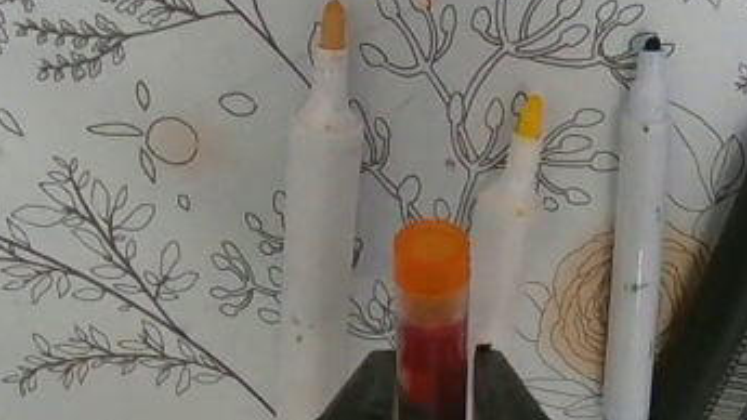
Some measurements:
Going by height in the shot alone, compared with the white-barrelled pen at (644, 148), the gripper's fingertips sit lower.
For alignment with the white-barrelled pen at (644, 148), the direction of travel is right.
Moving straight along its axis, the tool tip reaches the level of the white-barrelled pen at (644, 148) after 1.4 inches.
